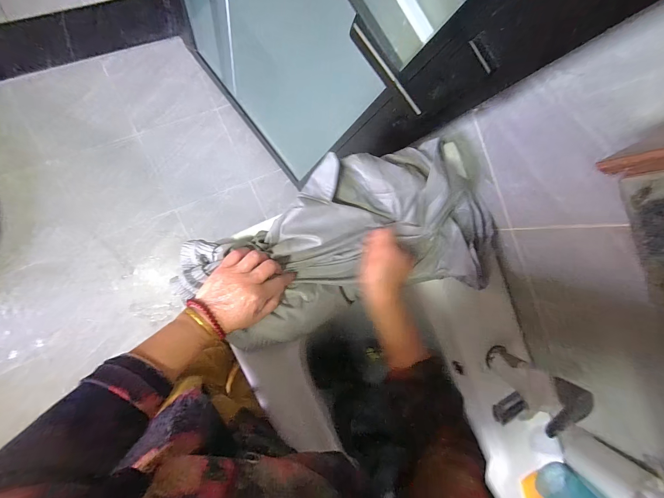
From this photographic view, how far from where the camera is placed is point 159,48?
117.0 centimetres

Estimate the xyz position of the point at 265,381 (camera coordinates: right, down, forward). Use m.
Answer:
(-0.101, 0.203, 0.459)

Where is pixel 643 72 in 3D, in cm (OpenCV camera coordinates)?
(28.4, -16.1, 27.3)

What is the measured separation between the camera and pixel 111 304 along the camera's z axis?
1.146 m

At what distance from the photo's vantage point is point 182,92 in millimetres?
1160

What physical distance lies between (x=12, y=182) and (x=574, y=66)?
4.950 ft

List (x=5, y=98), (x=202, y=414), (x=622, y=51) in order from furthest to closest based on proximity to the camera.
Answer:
(x=5, y=98) → (x=202, y=414) → (x=622, y=51)

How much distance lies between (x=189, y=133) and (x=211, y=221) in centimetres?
34.4

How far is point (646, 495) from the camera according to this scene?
0.456 metres

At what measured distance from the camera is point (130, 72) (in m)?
1.146

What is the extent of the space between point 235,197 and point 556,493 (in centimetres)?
119.3

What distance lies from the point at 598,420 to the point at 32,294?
63.83 inches

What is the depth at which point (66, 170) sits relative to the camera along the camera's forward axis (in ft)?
3.487

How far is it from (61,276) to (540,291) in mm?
1453

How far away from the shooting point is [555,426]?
0.397 metres

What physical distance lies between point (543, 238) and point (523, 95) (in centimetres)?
20.4

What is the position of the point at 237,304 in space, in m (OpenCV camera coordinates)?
(-0.115, 0.068, 0.364)

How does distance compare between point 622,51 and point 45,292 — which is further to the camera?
point 45,292

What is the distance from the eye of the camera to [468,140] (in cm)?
48.5

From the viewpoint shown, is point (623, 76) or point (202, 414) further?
point (202, 414)

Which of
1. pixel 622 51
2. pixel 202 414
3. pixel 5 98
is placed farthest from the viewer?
pixel 5 98

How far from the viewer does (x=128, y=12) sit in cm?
119.2

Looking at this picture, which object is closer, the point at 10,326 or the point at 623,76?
the point at 623,76
